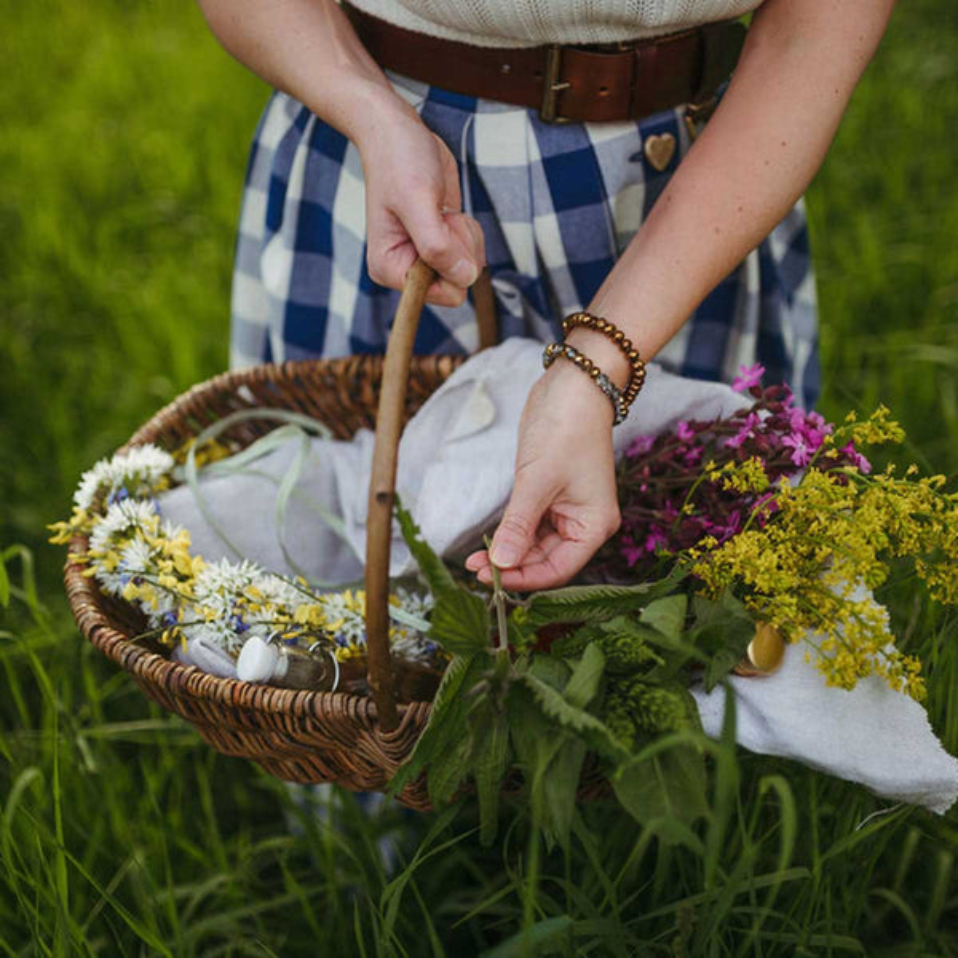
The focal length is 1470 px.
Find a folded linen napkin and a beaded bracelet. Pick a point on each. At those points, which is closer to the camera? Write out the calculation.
Folded linen napkin: pixel (428, 471), depth ≈ 105.1 cm
Beaded bracelet: pixel (618, 342), depth ≈ 94.3 cm
Comparison: 94.3 < 105.1
Closer: beaded bracelet
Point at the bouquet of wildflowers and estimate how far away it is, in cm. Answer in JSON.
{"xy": [787, 526], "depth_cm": 87.1}
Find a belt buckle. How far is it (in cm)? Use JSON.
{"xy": [553, 87], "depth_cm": 100.6}
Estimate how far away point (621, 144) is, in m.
1.044
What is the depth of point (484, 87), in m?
1.028
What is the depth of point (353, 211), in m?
1.121
